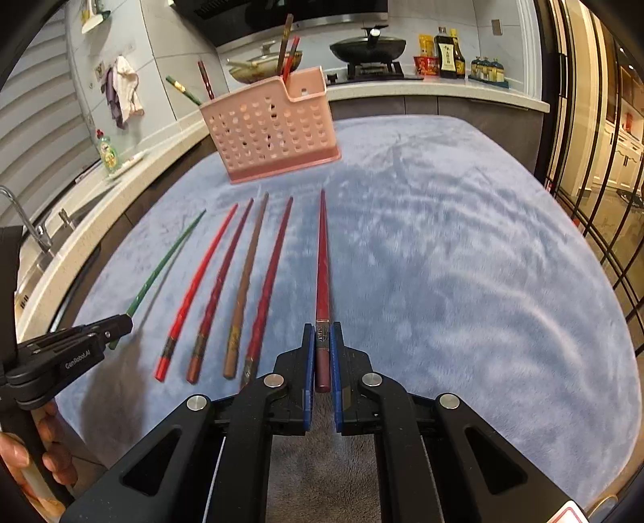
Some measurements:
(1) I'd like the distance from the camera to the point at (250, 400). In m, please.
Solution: I'd estimate 0.06 m.
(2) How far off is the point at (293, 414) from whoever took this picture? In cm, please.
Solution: Depth: 6 cm.
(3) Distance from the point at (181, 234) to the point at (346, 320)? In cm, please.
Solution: It's about 27 cm.
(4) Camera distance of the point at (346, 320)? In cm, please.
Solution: About 16 cm.
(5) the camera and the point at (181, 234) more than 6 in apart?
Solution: Yes.
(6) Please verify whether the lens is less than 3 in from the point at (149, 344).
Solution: No.
